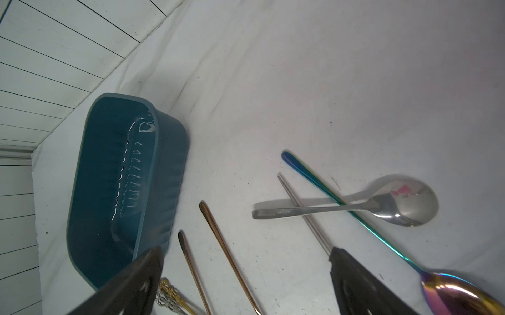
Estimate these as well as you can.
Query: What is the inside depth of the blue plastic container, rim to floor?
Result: 62 mm
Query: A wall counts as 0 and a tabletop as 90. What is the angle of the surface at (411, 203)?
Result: 89°
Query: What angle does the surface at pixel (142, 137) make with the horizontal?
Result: 7°
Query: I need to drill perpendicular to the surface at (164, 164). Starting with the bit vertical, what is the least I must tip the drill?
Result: 78°
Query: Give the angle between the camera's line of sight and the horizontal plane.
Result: 67°
